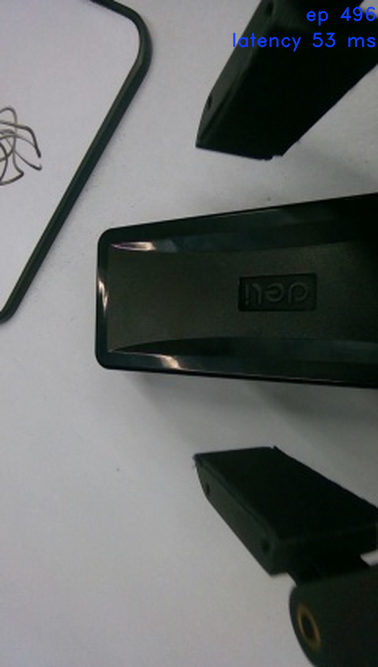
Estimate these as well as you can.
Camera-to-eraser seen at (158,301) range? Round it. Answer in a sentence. The scene depth at the eraser seen at (158,301) is 11 cm.
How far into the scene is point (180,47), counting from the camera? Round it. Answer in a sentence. The distance from the camera to point (180,47) is 14 cm.
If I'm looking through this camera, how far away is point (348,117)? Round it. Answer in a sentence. The estimated depth of point (348,117) from the camera is 12 cm.
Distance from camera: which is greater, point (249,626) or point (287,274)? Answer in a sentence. In terms of distance to the camera, between point (249,626) and point (287,274) the larger belongs to point (249,626).
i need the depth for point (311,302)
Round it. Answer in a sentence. The camera is separated from point (311,302) by 9 cm.
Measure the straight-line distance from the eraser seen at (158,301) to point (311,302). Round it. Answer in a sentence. The distance from the eraser seen at (158,301) to point (311,302) is 5 cm.
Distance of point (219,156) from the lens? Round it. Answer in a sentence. Measured from the camera, point (219,156) is 13 cm away.
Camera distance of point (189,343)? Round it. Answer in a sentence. Point (189,343) has a depth from the camera of 11 cm.
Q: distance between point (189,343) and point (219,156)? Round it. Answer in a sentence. The real-world distance between point (189,343) and point (219,156) is approximately 8 cm.
